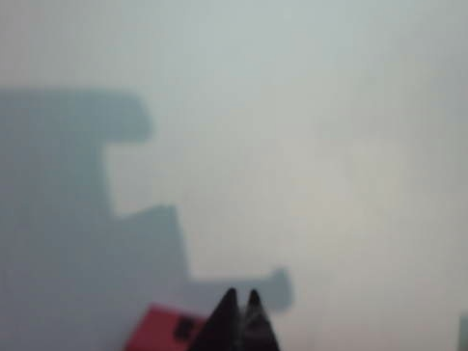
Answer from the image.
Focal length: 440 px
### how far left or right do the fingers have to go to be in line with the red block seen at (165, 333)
Left: 4.1 centimeters

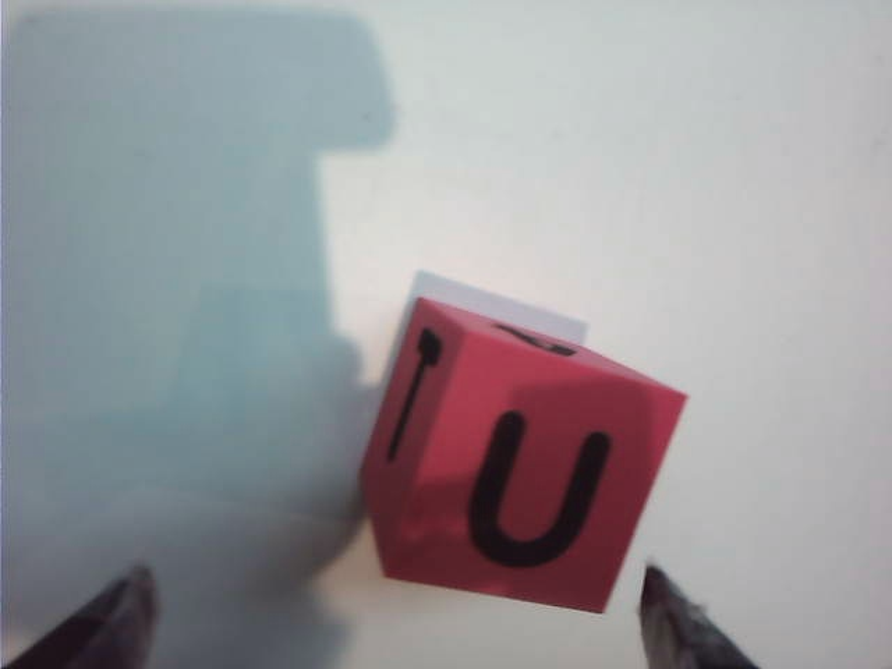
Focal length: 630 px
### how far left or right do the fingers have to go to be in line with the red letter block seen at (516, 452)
Right: 2.1 centimeters

